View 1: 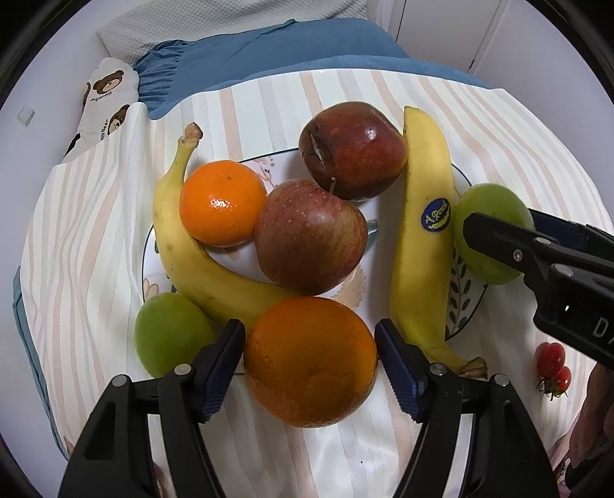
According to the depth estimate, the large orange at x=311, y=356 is 3.3 inches from the camera.
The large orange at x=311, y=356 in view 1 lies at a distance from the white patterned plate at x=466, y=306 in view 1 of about 4.3 inches.
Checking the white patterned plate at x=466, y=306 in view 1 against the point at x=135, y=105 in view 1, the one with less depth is the white patterned plate at x=466, y=306 in view 1.
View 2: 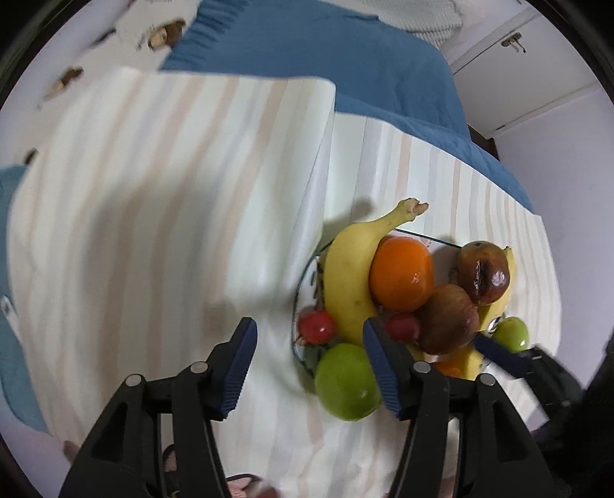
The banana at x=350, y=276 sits 6.4 inches from the camera.
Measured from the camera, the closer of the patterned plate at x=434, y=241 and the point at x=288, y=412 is the point at x=288, y=412.
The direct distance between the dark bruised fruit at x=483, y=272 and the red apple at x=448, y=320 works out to 2.1 inches.
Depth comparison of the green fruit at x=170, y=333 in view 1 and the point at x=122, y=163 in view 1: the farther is the point at x=122, y=163 in view 1.
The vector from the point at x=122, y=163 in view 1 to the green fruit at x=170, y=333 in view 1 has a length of 7.1 inches.
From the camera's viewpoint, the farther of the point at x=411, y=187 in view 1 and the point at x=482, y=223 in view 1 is the point at x=411, y=187 in view 1.
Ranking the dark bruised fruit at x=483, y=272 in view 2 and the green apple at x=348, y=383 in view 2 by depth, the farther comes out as the dark bruised fruit.
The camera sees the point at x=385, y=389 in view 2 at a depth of 3.1 inches.
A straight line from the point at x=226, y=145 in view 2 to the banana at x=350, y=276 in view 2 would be 5.3 inches long.
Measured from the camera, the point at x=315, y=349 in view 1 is 3.3 inches away.
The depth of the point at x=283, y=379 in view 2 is 6.5 inches.
